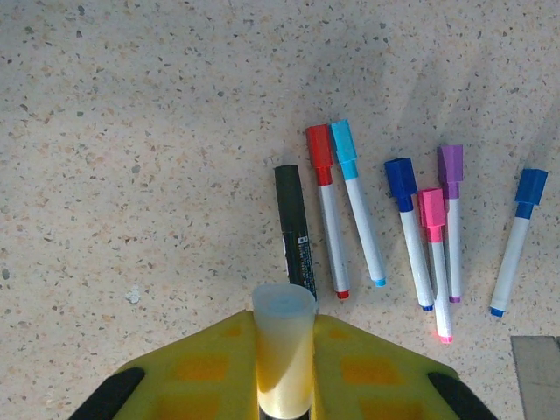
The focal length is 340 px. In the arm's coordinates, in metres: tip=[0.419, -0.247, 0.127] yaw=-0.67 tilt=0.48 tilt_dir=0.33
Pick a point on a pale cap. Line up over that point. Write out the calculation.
Pale cap: at (283, 306)
Spot straight below the gripper: (284, 334)
Offset right in the image ≈ -0.002 m
Offset up in the image ≈ 0.011 m
Image right, in the arm's axes = (cos(yaw), sin(yaw)) = (cos(-0.67), sin(-0.67)) = (0.784, -0.621)
Image up, in the arm's axes = (-sin(yaw), cos(yaw)) = (0.621, 0.784)
Move = offset right × image right + offset up × image up = -0.002 × (0.784, -0.621) + 0.011 × (0.621, 0.784) = (0.005, 0.010) m
Goal = tip + move = (0.419, -0.247) + (0.005, 0.010) = (0.424, -0.237) m
Distance to move = √(0.005² + 0.010²) = 0.011 m
Lined up before moving (within 0.02 m)? 0.011 < 0.02, so yes
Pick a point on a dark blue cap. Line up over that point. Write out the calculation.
Dark blue cap: at (400, 178)
Spot straight below the gripper: (284, 334)
Offset right in the image ≈ 0.100 m
Offset up in the image ≈ 0.045 m
Image right, in the arm's axes = (cos(yaw), sin(yaw)) = (cos(-0.67), sin(-0.67)) = (0.784, -0.621)
Image up, in the arm's axes = (-sin(yaw), cos(yaw)) = (0.621, 0.784)
Move = offset right × image right + offset up × image up = 0.100 × (0.784, -0.621) + 0.045 × (0.621, 0.784) = (0.106, -0.027) m
Goal = tip + move = (0.419, -0.247) + (0.106, -0.027) = (0.525, -0.274) m
Distance to move = √(0.106² + (-0.027)²) = 0.109 m
Lined up before moving (within 0.02 m)? 0.109 ≥ 0.02, so no
